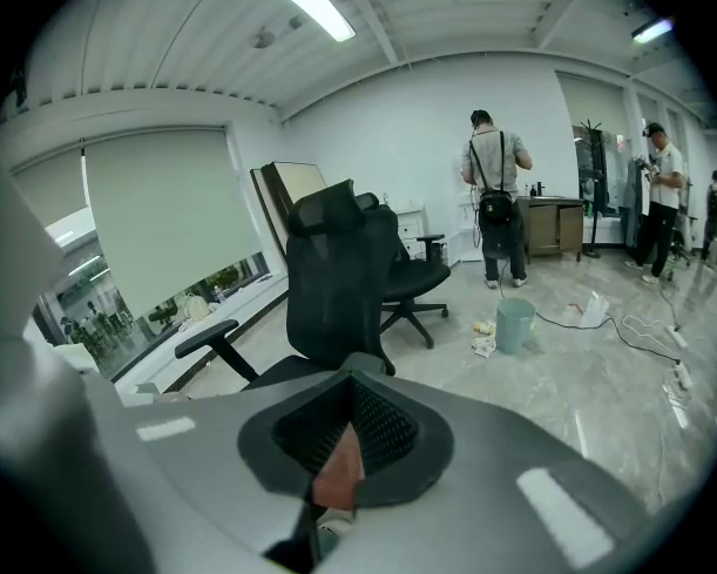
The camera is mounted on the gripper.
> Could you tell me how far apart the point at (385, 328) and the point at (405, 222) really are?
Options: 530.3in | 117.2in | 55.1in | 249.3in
55.1in
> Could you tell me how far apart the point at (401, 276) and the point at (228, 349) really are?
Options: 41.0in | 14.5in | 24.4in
41.0in
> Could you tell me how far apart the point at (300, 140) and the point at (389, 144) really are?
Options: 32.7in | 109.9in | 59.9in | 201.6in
59.9in
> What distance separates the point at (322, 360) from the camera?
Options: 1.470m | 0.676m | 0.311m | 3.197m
0.676m
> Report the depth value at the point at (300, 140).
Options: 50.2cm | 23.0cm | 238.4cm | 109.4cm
238.4cm
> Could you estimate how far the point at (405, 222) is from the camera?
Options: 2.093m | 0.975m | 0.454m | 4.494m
2.093m
